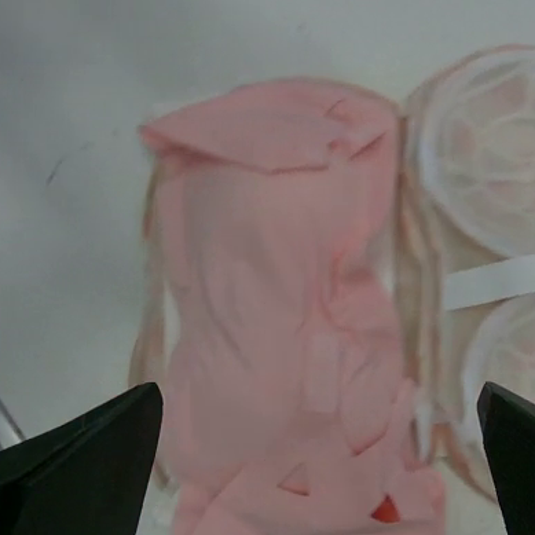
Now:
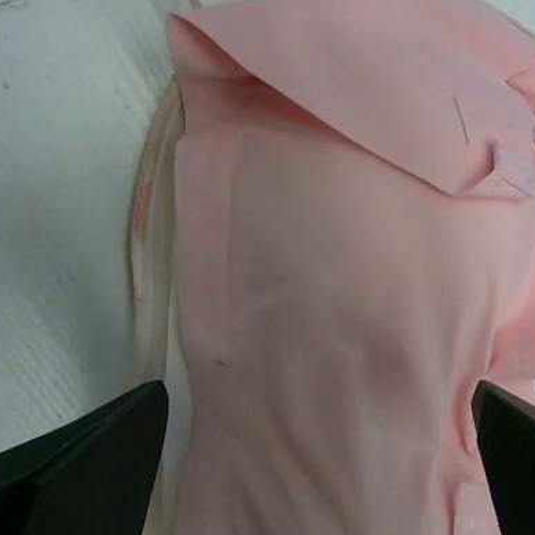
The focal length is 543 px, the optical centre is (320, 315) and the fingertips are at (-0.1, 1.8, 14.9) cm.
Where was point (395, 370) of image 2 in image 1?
[264, 271]
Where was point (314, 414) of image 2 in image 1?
[222, 299]
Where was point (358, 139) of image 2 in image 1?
[227, 158]
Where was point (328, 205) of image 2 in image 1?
[217, 193]
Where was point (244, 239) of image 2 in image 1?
[186, 221]
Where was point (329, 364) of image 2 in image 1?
[228, 273]
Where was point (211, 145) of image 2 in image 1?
[172, 183]
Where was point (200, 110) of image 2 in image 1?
[168, 170]
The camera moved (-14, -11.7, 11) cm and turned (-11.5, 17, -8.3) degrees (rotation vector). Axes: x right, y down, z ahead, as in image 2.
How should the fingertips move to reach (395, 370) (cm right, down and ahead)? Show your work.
Same point in image 1: (264, 271)
Lens distortion: small
Corrected for the turn = (264, 271) rotated by (11.5, -17, 8.3) degrees = (101, 128)
Disparity in x = 101 - 395 = -294 px
Pixels from centre = 101 - 320 = -219 px
Depth = (focal length · move right - pixels from centre · move ahead) / disparity = (543 · (-14) - (-219) · 11) / (-294) = (-7602 - (-2409)) / (-294) = -5193 / (-294) = 17.7 cm
Right of the camera = (x - centre x) · depth / focal length = (395 - 320) · 17.7 / 543 = 2.4 cm
Down from the camera = (y - centre y) · depth / focal length = (370 - 315) · 17.7 / 543 = 1.8 cm
Offset = (right, down, depth) - fingertips = (2.4, 1.8, 17.7) - (-0.1, 1.8, 14.9) = (2.5, 0.0, 2.8) cm
Between the fingers? no
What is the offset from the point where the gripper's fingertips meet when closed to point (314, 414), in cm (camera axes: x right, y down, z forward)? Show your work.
Same point in image 1: (222, 299)
Lens distortion: small
Corrected for the turn = (222, 299) rotated by (11.5, -17, 8.3) degrees = (47, 150)
Disparity in x = 47 - 314 = -267 px
Pixels from centre = 47 - 320 = -273 px
Depth = (focal length · move right - pixels from centre · move ahead) / disparity = (543 · (-14) - (-273) · 11) / (-267) = (-7602 - (-3003)) / (-267) = -4599 / (-267) = 17.2 cm
Right of the camera = (x - centre x) · depth / focal length = (314 - 320) · 17.2 / 543 = -0.2 cm
Down from the camera = (y - centre y) · depth / focal length = (414 - 315) · 17.2 / 543 = 3.1 cm
Offset = (right, down, depth) - fingertips = (-0.2, 3.1, 17.2) - (-0.1, 1.8, 14.9) = (-0.1, 1.3, 2.3) cm
Between the fingers? no
